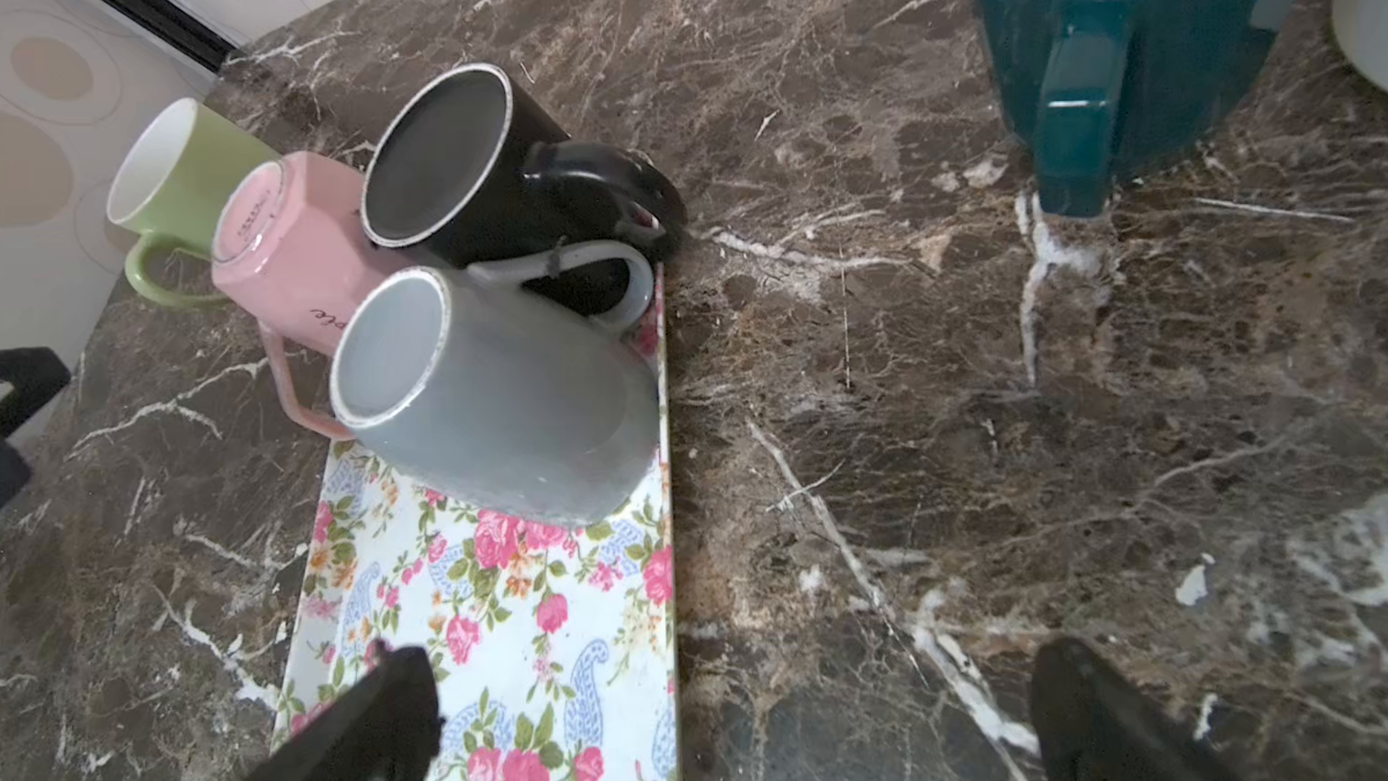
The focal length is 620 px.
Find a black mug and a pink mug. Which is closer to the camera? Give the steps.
Black mug: pixel (485, 185), depth ≈ 21.8 cm
Pink mug: pixel (295, 257), depth ≈ 24.6 cm
Compare the depths: 21.8 < 24.6
Closer to the camera: black mug
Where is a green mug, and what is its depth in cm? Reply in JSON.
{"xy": [191, 158], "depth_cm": 35.7}
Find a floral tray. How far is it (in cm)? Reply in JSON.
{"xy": [533, 610], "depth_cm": 25.8}
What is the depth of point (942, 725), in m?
0.186
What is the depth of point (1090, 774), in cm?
7.9
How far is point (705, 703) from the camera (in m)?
0.219
